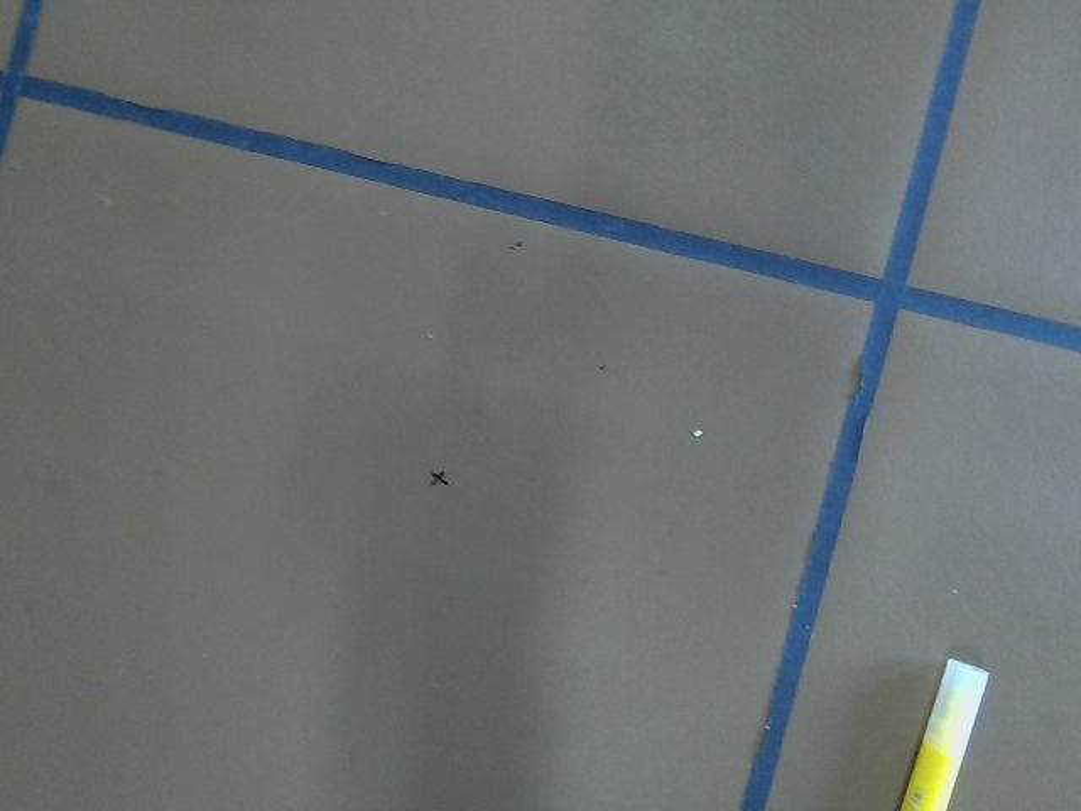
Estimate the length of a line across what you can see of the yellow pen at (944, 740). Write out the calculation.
True size ≈ 1.7 cm
Edges: (924, 734), (964, 746)
Size in pixels = √((964 - 924)² + (746 - 734)²) = 42 px
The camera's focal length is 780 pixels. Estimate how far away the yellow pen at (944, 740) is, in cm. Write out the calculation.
Distance = focal length × true size / size in pixels = 780 × 1.7 / 42 = 31.6 cm
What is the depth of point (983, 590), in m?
0.33
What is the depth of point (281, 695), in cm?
34.3
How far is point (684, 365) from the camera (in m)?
0.34
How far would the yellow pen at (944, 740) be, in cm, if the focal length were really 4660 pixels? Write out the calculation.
Distance = focal length × true size / size in pixels = 4660 × 1.7 / 42 = 188.6 cm
